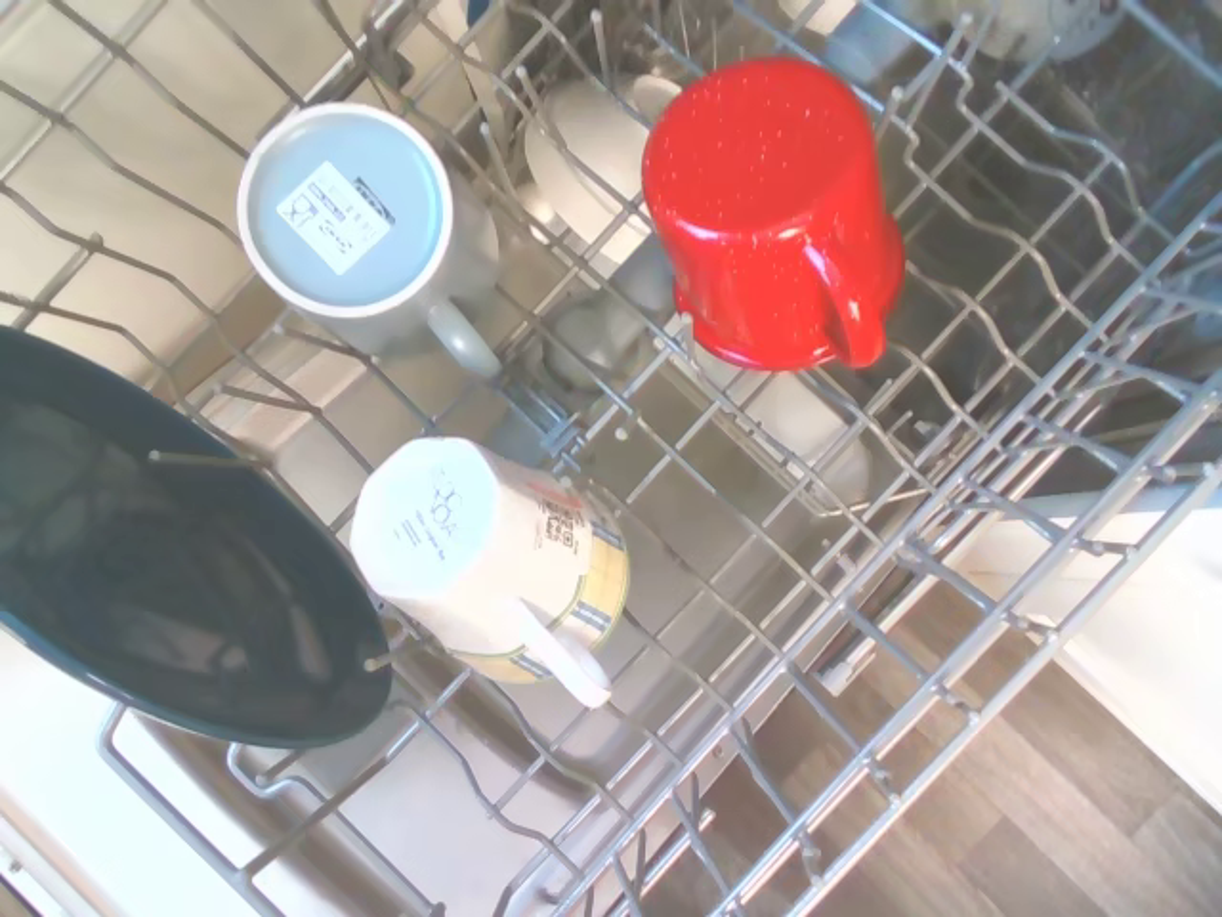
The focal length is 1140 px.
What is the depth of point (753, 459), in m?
0.774
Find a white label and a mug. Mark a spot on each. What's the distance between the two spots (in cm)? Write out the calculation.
White label: at (325, 211), depth ≈ 40.3 cm
Mug: at (358, 228), depth ≈ 40.3 cm
Offset across the image ≈ 1.3 cm
Depth offset = 40.3 − 40.3 = 0.0 cm
Total distance = √(offset across the image² + depth offset²) = √(1.3² + 0.0²) = 1.3 cm
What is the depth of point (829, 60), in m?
0.493
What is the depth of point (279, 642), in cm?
42.2
